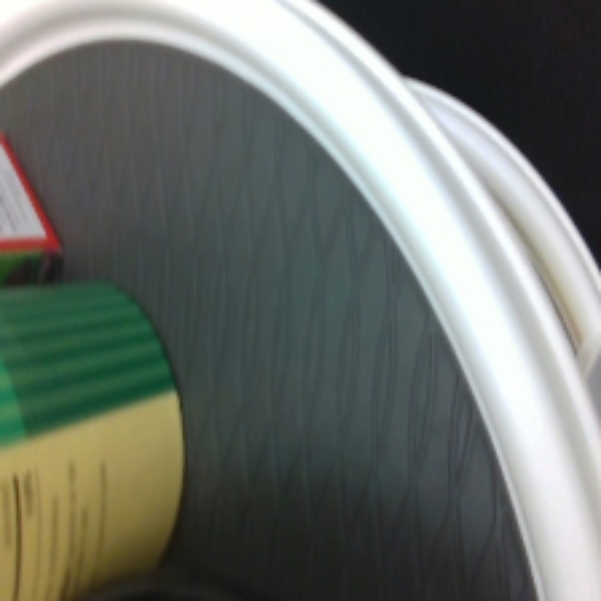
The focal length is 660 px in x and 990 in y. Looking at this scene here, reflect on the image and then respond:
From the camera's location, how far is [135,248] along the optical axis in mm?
191

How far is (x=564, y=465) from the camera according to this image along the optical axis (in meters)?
0.14

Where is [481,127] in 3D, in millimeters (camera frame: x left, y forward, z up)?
(-78, 303, 53)

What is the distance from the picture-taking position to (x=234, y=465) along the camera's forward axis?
17.7 centimetres

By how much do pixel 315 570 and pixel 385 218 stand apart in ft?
0.20

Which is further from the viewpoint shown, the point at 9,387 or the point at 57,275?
the point at 57,275

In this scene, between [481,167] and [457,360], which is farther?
[481,167]

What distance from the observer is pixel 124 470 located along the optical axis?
16.6cm

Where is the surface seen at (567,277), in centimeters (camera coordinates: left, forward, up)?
(-10.5, 27.1, 0.6)

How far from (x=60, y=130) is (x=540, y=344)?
14.5 cm

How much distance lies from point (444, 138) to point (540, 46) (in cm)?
17.9

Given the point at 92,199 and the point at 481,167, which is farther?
the point at 481,167

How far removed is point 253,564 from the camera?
0.17 metres

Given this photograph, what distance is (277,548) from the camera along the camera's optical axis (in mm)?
171

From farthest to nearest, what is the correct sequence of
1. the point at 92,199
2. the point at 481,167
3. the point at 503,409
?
the point at 481,167
the point at 92,199
the point at 503,409

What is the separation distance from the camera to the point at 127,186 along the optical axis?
0.19 meters

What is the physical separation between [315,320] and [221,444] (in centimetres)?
3.7

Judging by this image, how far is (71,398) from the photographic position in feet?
0.52

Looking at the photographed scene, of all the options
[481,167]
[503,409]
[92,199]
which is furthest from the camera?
[481,167]

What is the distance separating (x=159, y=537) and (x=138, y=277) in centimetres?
4.9

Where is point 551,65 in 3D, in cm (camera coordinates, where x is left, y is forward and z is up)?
(-11.0, 30.4, 7.2)

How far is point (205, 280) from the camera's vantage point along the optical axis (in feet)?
0.59

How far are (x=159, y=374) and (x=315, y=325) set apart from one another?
0.05m
